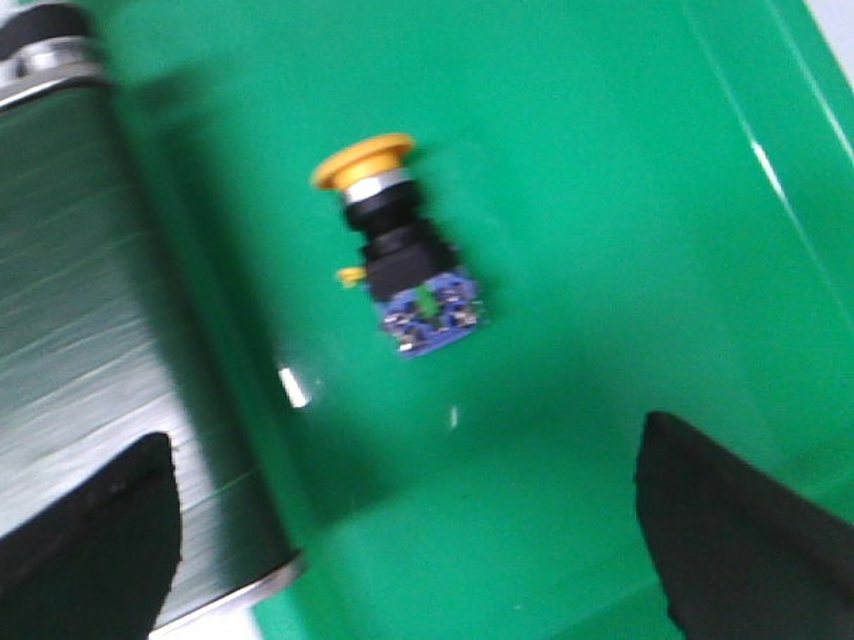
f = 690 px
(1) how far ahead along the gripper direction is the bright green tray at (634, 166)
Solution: About 7.1 in.
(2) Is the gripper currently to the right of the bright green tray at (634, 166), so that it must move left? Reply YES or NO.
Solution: NO
